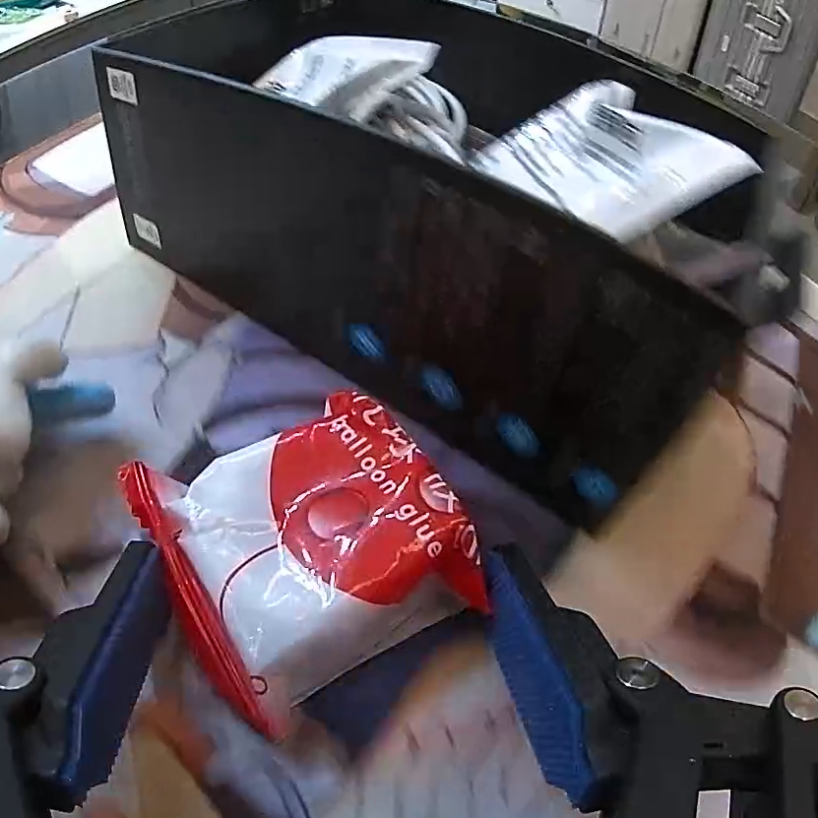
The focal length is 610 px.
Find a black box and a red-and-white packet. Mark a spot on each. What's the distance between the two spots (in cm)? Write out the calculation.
Black box: pixel (396, 265), depth ≈ 12.3 cm
Red-and-white packet: pixel (303, 549), depth ≈ 10.5 cm
Gap across the image ≈ 5.8 cm
Depth gap = 12.3 - 10.5 = 1.8 cm
Distance = √(gap across the image² + depth gap²) = √(5.8² + 1.8²) = 6.1 cm
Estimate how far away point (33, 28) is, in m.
0.693
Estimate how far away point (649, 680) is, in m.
0.068
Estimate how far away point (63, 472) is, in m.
0.143
